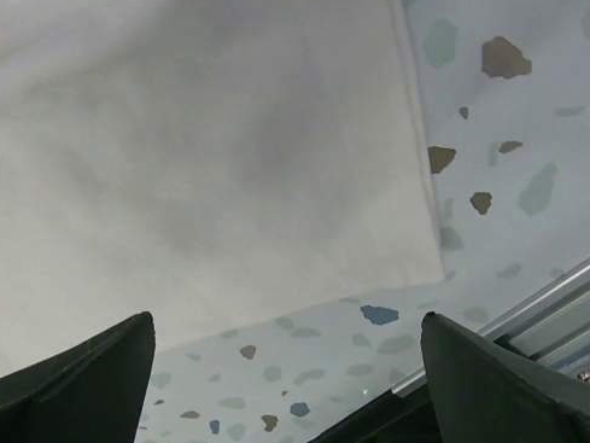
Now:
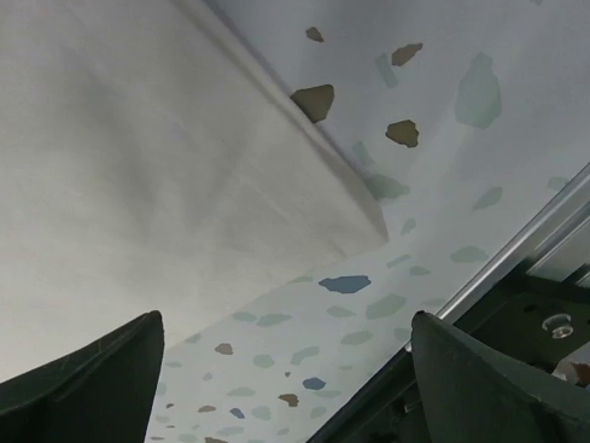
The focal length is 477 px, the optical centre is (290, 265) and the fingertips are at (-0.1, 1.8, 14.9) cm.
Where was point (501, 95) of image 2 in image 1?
[550, 197]
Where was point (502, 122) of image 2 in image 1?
[543, 216]
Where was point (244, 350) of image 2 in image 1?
[263, 358]
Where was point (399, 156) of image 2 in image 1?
[470, 218]
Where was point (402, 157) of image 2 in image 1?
[471, 220]
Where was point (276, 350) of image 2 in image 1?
[289, 365]
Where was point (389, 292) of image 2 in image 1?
[406, 332]
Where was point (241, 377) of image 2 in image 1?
[243, 386]
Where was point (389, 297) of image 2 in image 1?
[404, 336]
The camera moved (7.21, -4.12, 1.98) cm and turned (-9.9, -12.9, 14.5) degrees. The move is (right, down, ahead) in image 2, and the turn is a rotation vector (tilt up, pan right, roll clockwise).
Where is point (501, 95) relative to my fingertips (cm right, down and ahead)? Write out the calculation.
In image 1: (550, 197)
Lens distortion: small
With the camera's turn undone = (550, 197) rotated by (9.9, 12.9, -14.5) degrees = (688, -5)
Shift in x = 688 - 501 = 187 px
Pixels from centre = 688 - 290 = 398 px
Depth = (focal length · move right - pixels from centre · move ahead) / shift = (477 · 7.21 - 398 · 1.98) / 187 = (3439.17 - 788.04) / 187 = 2651.13 / 187 = 14.2 cm
Right of the camera = (x - centre x) · depth / focal length = (501 - 290) · 14.2 / 477 = 6.3 cm
Down from the camera = (y - centre y) · depth / focal length = (95 - 265) · 14.2 / 477 = -5.1 cm
Offset = (right, down, depth) - fingertips = (6.3, -5.1, 14.2) - (-0.1, 1.8, 14.9) = (6.4, -6.9, -0.7) cm
Between the fingers? no
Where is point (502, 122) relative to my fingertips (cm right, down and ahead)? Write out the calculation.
In image 1: (543, 216)
Lens distortion: small
With the camera's turn undone = (543, 216) rotated by (9.9, 12.9, -14.5) degrees = (681, 23)
Shift in x = 681 - 502 = 179 px
Pixels from centre = 681 - 290 = 391 px
Depth = (focal length · move right - pixels from centre · move ahead) / shift = (477 · 7.21 - 391 · 1.98) / 179 = (3439.17 - 774.18) / 179 = 2664.99 / 179 = 14.9 cm
Right of the camera = (x - centre x) · depth / focal length = (502 - 290) · 14.9 / 477 = 6.6 cm
Down from the camera = (y - centre y) · depth / focal length = (122 - 265) · 14.9 / 477 = -4.5 cm
Offset = (right, down, depth) - fingertips = (6.6, -4.5, 14.9) - (-0.1, 1.8, 14.9) = (6.7, -6.3, 0.0) cm
Between the fingers? no
